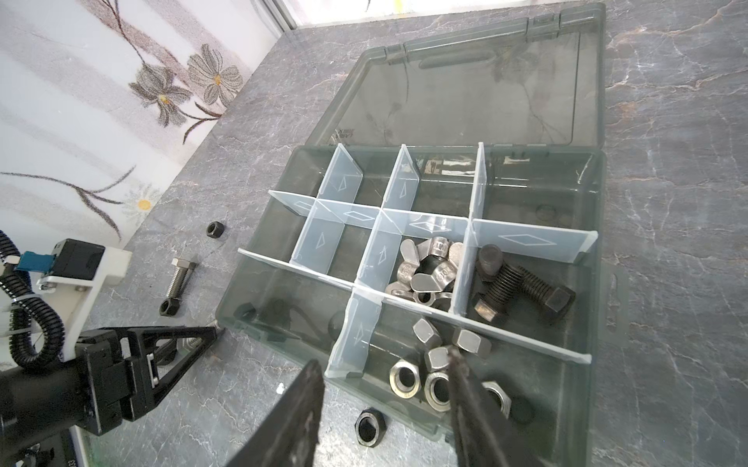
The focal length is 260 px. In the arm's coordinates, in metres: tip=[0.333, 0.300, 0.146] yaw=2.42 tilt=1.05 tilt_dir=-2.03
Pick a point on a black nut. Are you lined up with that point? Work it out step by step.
Black nut: at (370, 426)
Where the gripper would land if lowered straight down: (453, 380)
Error right in the picture ≈ -0.068 m
Error up in the picture ≈ -0.030 m
Picture right, in the arm's axes = (cos(yaw), sin(yaw)) = (cos(2.42), sin(2.42)) = (-0.751, 0.661)
Picture up, in the arm's axes = (-sin(yaw), cos(yaw)) = (-0.661, -0.751)
Move = error right · picture right + error up · picture up = -0.068 · (-0.751, 0.661) + (-0.030) · (-0.661, -0.751) = (0.071, -0.022) m
Target = tip + move = (0.333, 0.300) + (0.071, -0.022) = (0.404, 0.278) m
Distance to move = √(0.071² + (-0.022)²) = 0.074 m
Lined up (within 0.02 m)? 0.074 ≥ 0.02, so no
